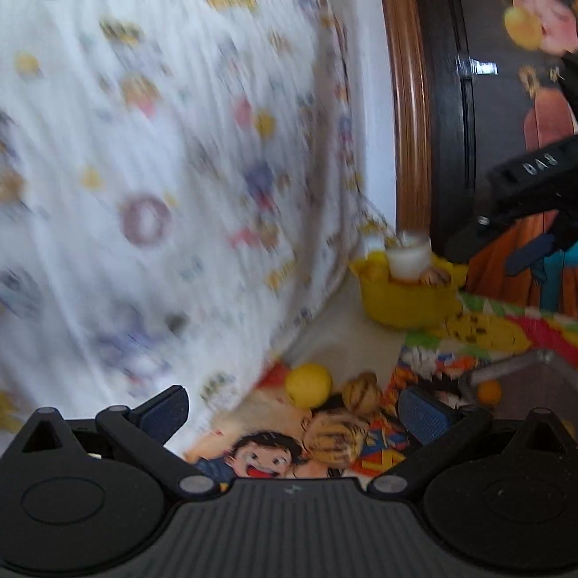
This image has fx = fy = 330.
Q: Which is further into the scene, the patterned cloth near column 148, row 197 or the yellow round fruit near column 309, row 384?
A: yellow round fruit
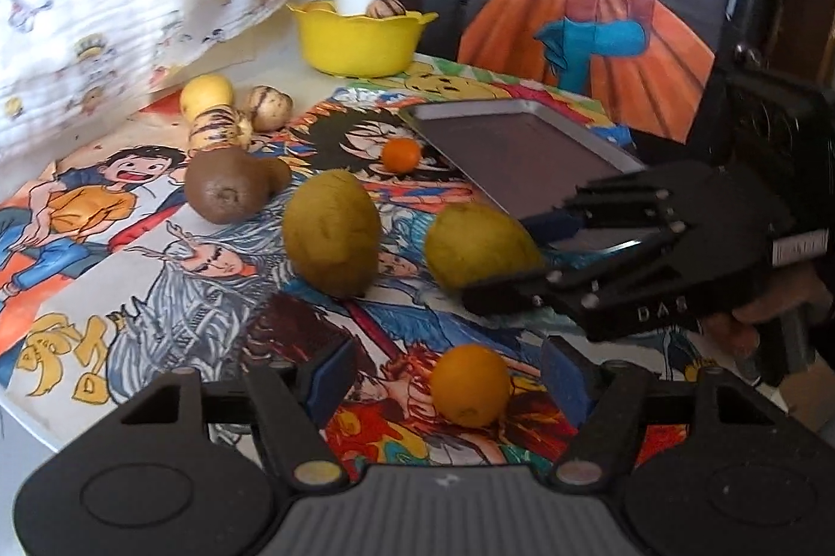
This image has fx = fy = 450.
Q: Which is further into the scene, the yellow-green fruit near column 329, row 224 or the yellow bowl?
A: yellow bowl
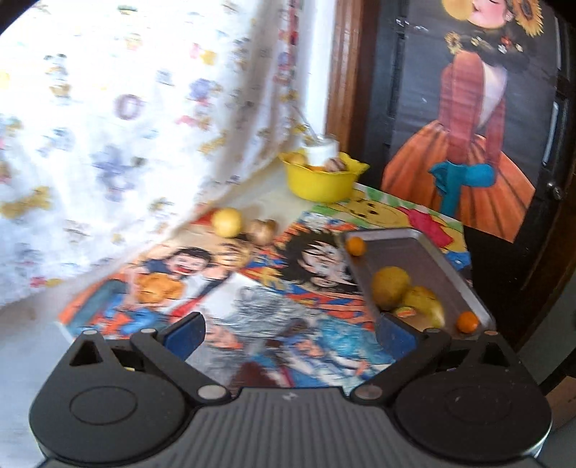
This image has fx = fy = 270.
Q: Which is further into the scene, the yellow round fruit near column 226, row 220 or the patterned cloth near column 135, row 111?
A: yellow round fruit
